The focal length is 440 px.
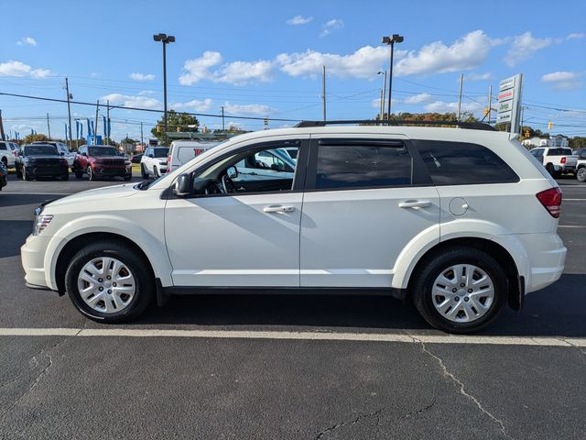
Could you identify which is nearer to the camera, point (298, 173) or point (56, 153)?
point (298, 173)

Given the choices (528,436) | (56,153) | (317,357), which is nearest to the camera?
(528,436)

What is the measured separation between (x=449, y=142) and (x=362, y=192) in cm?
92

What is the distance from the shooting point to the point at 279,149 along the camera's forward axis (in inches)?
162

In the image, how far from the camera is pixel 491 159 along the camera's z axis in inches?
154

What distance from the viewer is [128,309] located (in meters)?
4.06

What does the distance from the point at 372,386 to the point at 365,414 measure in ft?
1.16

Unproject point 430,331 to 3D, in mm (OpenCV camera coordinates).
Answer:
(1269, 1024, 4078)

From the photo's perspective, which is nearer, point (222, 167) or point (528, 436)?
point (528, 436)

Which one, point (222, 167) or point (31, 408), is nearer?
point (31, 408)

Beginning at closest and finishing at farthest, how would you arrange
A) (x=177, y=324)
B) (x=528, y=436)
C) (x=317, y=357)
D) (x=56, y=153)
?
(x=528, y=436)
(x=317, y=357)
(x=177, y=324)
(x=56, y=153)

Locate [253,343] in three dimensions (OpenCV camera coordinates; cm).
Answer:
(-34, 105, 379)

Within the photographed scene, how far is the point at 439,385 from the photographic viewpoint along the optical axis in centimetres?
315

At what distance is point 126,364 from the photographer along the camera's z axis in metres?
3.39

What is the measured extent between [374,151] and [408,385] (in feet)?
6.42

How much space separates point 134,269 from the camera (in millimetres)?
3980

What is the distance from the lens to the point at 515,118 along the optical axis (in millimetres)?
23016

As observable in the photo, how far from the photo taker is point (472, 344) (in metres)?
3.82

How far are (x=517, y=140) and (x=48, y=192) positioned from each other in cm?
1600

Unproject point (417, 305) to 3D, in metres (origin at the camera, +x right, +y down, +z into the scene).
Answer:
(1.12, 0.76, 3.95)

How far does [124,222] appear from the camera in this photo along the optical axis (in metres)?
3.91

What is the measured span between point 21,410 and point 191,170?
218cm

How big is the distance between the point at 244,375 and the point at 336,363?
716 millimetres
